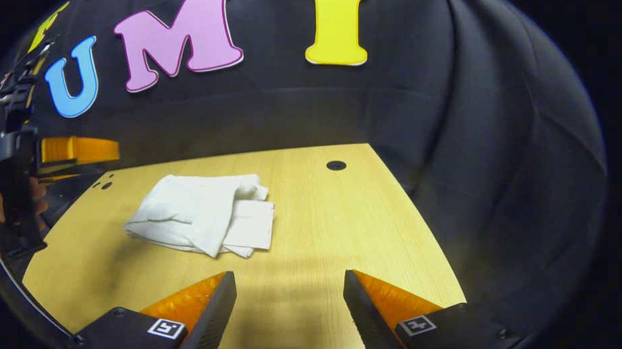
Q1. Is the table @ x=339, y=232 farther from the camera than the point at x=328, y=198, or is it the other way around? Answer in a sentence.
A1. I think the point at x=328, y=198.

Q2. Between the point at x=217, y=106 and the point at x=370, y=36, what's closest to the camera? Answer in a sentence.
A2. The nearer one is the point at x=370, y=36.

Q3. Calculate the distance from the point at x=217, y=106 to the table @ x=339, y=232. Answer in a sentence.
A3. They're about 48.9 cm apart.

Q4. Depth reading at the point at x=141, y=197? Answer in a sentence.
A4. I'd estimate 48.1 cm.

